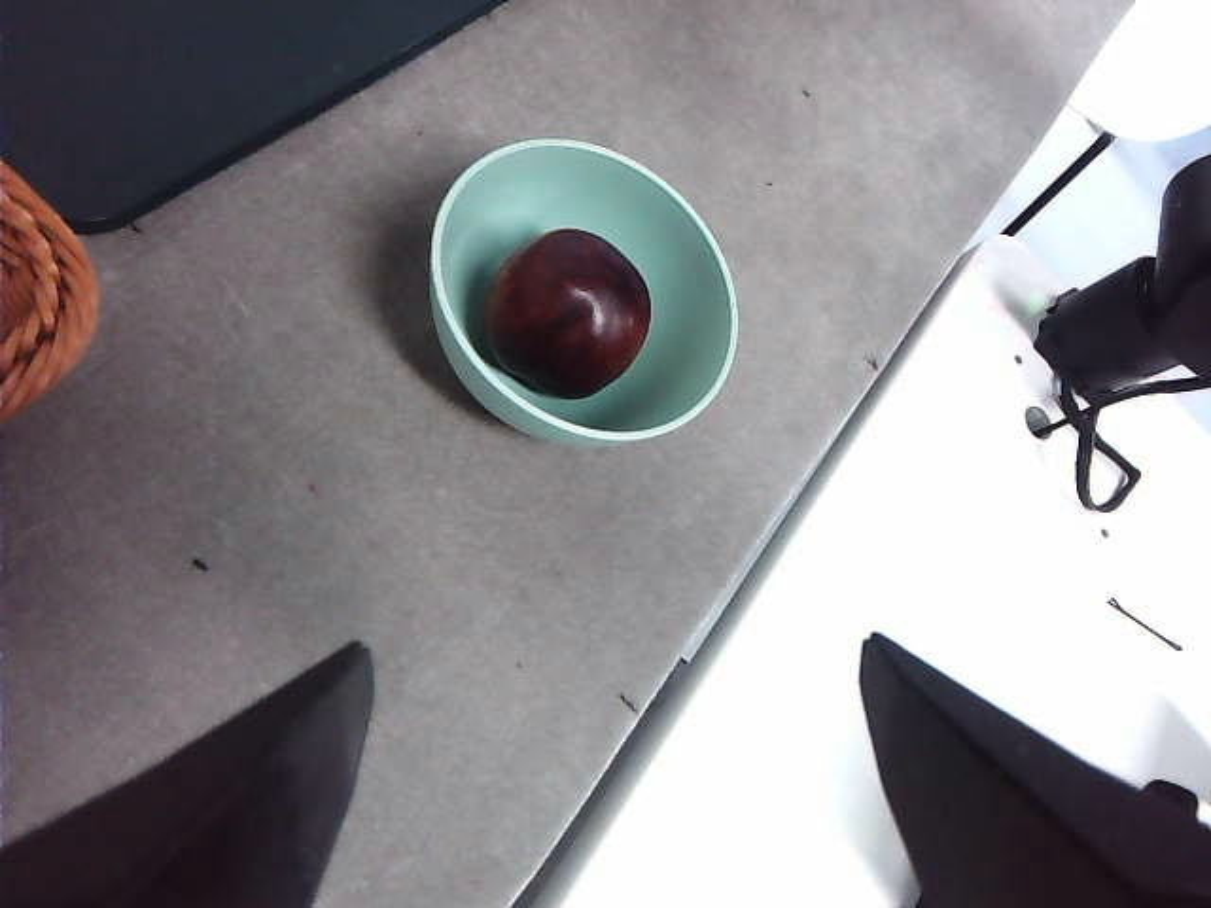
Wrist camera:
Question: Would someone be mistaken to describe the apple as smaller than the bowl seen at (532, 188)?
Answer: no

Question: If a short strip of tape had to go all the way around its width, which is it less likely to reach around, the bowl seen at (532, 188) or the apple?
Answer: the bowl

